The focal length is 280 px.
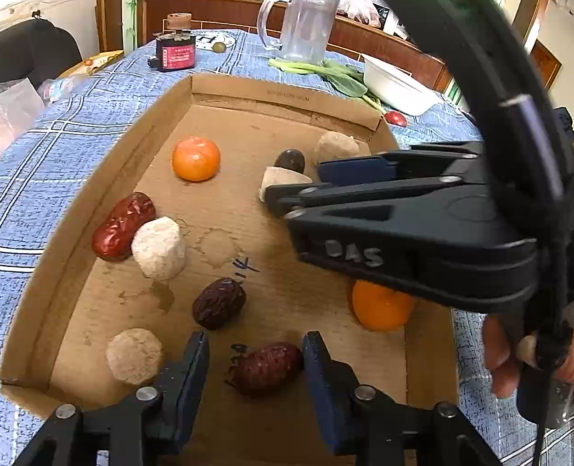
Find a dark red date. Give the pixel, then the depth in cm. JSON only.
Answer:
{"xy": [267, 368], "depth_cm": 11.1}

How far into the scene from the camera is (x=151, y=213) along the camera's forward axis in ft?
0.484

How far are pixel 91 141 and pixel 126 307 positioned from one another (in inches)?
7.09

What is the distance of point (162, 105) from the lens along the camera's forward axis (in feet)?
0.672

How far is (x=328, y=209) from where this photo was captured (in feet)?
0.309

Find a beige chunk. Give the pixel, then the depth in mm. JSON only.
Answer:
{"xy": [281, 176], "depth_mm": 176}

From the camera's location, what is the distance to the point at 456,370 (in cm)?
11.0

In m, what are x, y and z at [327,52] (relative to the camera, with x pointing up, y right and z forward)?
(0.407, 0.101, 0.535)

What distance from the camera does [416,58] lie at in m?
0.796

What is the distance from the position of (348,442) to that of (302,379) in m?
0.069

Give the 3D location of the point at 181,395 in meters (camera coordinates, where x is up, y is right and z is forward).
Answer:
(-0.049, -0.031, 0.070)

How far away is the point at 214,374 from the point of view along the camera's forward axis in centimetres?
11.7

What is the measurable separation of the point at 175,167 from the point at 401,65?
996mm

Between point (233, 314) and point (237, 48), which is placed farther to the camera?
point (237, 48)

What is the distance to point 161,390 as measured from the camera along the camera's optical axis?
71 millimetres

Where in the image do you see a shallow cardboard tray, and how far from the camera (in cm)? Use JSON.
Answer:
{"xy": [73, 212], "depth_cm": 11.8}

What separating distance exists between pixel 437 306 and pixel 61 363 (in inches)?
8.12

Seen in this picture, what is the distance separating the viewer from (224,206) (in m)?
0.183

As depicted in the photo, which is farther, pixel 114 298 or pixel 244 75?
pixel 244 75

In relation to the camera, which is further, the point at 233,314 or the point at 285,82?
the point at 285,82
